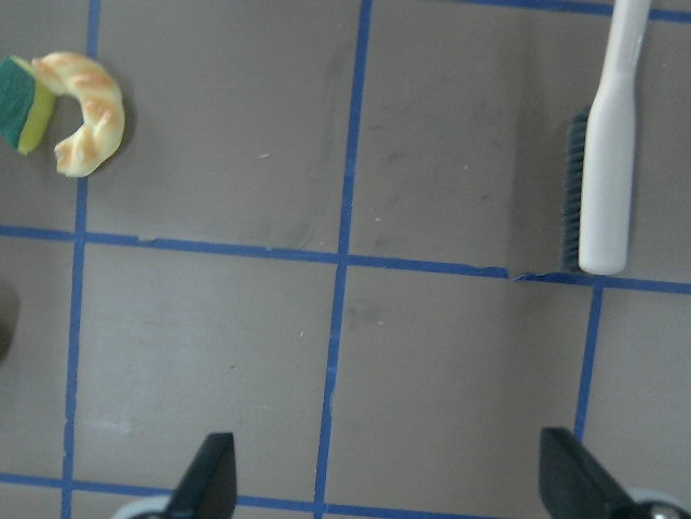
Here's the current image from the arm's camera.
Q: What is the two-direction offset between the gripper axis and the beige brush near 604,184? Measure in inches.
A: right 7.5 in; up 3.7 in
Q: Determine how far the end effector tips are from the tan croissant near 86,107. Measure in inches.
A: 16.1 in
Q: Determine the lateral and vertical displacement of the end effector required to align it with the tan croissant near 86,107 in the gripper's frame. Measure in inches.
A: left 9.5 in; up 6.4 in
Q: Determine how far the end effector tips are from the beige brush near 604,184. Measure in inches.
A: 13.0 in
